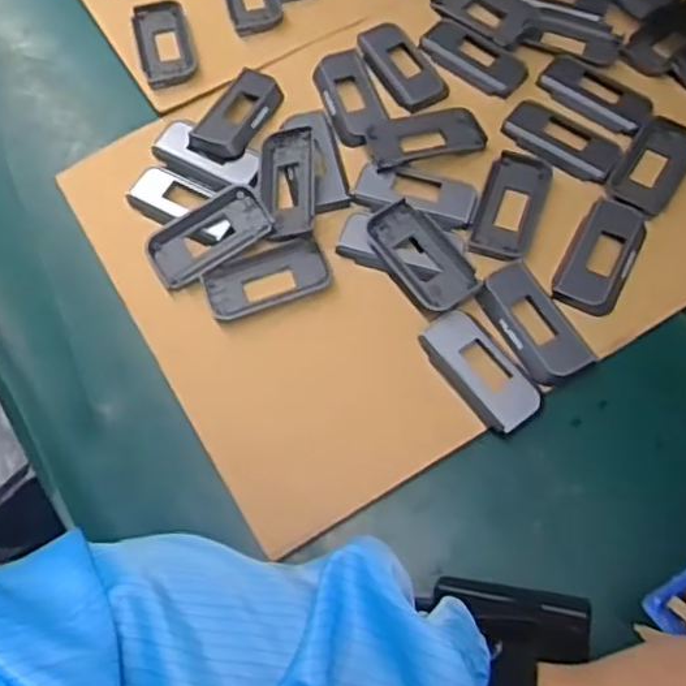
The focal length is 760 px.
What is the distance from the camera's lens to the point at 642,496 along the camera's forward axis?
15.48 inches

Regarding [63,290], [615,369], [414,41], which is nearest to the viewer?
[615,369]

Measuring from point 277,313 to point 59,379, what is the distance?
0.135 m

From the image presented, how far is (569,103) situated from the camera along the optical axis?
508mm

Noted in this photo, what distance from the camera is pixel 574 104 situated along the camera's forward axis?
50.6cm

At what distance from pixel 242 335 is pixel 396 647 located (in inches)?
8.36

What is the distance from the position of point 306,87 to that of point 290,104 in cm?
1.6

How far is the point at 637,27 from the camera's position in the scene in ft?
1.726

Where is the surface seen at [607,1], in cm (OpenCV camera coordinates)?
(18.7, -24.2, 54.0)

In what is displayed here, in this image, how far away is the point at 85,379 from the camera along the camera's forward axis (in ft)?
1.459

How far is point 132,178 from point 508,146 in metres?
0.244

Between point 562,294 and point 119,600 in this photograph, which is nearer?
point 119,600

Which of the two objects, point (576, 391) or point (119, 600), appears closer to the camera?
point (119, 600)

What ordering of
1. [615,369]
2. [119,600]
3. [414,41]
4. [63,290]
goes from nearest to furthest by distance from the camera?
1. [119,600]
2. [615,369]
3. [63,290]
4. [414,41]

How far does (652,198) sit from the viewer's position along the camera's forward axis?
0.467 m

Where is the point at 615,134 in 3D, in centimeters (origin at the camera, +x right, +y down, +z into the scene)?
(17.4, -13.4, 48.9)

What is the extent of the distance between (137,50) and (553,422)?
37.4cm

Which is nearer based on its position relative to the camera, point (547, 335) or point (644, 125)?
point (547, 335)

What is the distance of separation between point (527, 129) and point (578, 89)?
0.050 meters

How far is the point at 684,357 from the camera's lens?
16.62 inches

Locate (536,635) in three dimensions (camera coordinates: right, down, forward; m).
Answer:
(0.082, 0.124, 0.323)

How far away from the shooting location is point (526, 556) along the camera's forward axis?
39.2cm

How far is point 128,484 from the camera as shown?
0.415 meters
